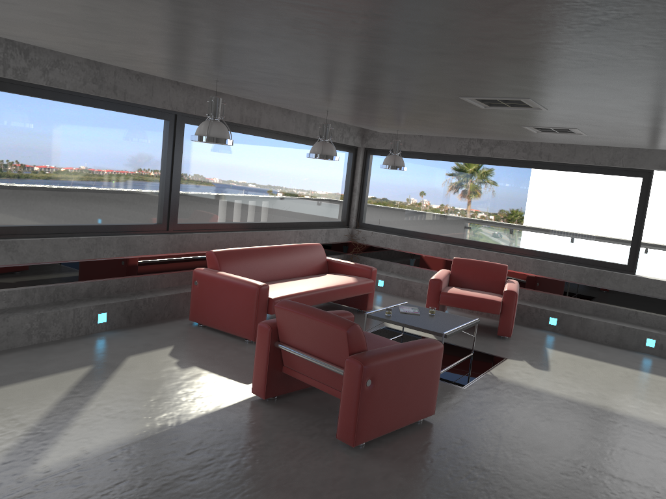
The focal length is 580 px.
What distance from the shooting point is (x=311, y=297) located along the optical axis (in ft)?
22.5

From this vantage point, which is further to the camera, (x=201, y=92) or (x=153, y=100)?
(x=201, y=92)

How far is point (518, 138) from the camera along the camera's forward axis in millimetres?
7566

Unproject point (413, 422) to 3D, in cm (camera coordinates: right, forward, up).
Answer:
(63, 455, -137)

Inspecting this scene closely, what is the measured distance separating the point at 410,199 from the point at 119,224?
5.26 m

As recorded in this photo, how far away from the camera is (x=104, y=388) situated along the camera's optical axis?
467cm

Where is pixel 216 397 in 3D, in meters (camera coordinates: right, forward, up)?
(-0.96, 4.75, -1.22)

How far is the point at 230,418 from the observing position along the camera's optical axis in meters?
4.38

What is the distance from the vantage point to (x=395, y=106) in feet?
18.5

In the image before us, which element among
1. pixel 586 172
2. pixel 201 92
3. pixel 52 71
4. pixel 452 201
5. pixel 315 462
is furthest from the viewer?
pixel 452 201

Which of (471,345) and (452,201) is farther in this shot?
(452,201)

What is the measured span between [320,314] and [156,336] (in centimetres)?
264

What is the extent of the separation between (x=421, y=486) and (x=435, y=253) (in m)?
6.36

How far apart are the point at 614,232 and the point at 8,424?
788 cm

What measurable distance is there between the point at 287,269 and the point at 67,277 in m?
2.75

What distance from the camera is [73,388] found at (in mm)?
4622

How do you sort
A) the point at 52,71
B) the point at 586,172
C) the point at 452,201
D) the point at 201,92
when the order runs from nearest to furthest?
the point at 52,71, the point at 201,92, the point at 586,172, the point at 452,201

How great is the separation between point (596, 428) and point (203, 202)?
5289 millimetres

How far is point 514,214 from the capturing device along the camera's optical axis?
9.20 metres

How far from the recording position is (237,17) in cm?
289

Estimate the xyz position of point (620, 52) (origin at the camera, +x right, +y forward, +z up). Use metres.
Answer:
(1.37, 2.76, 0.94)

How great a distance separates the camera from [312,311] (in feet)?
14.3

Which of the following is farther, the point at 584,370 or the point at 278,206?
the point at 278,206
